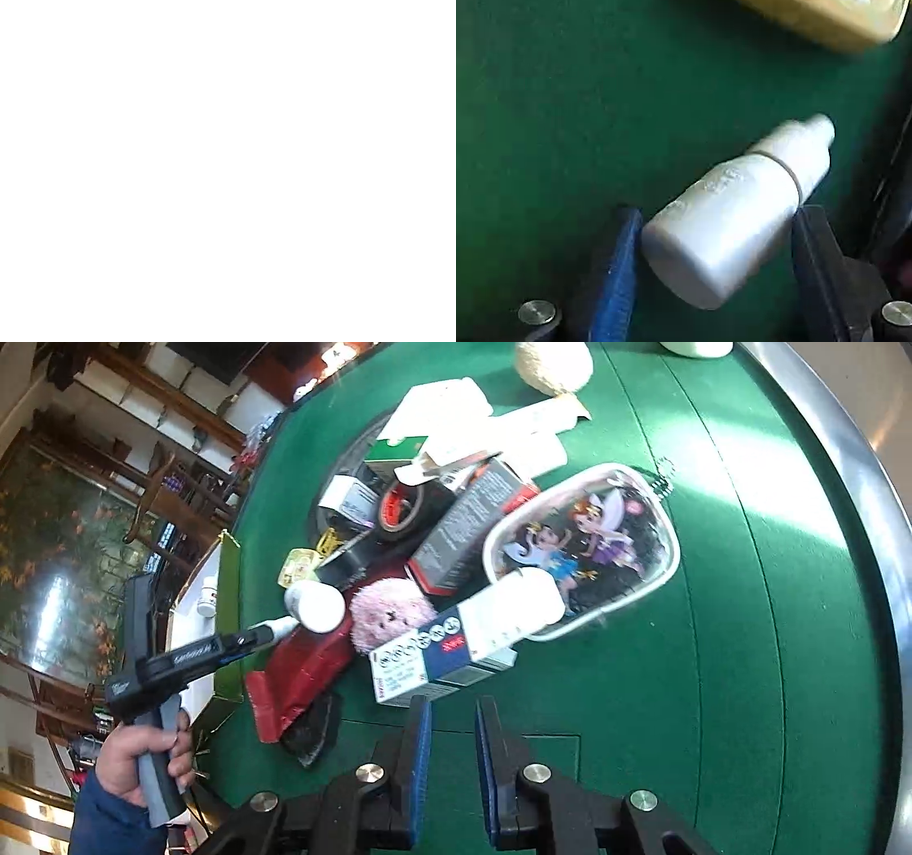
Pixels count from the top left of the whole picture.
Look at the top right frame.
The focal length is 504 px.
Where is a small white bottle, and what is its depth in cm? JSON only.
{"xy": [734, 218], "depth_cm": 10.0}
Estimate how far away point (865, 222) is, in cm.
15.1
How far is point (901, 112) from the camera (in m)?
0.166
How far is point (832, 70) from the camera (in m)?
0.164
